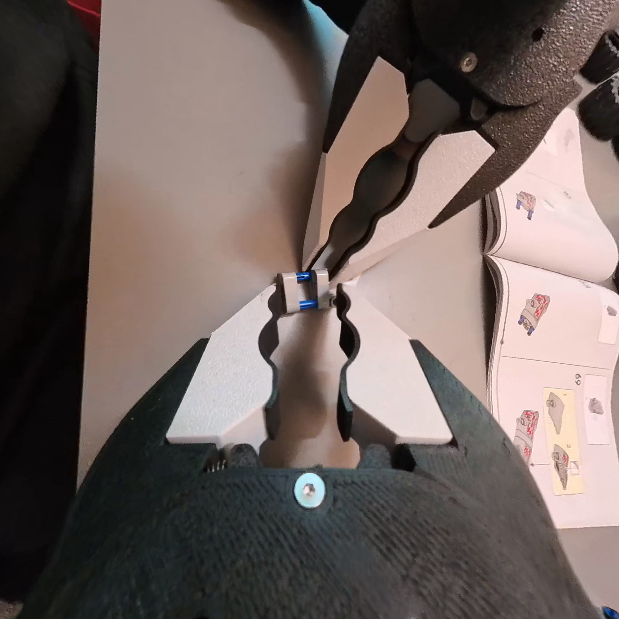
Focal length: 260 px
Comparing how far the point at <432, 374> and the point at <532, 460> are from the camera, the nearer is the point at <432, 374>.
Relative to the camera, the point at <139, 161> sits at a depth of 14.9cm.
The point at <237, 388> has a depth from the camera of 7.4cm.
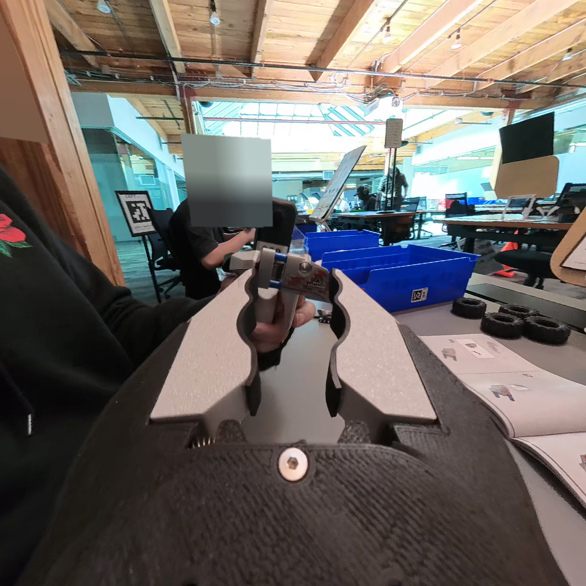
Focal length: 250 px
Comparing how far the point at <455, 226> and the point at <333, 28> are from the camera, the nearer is the point at <455, 226>.
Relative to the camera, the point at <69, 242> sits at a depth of 60.5cm.
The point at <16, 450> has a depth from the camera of 16.2cm.
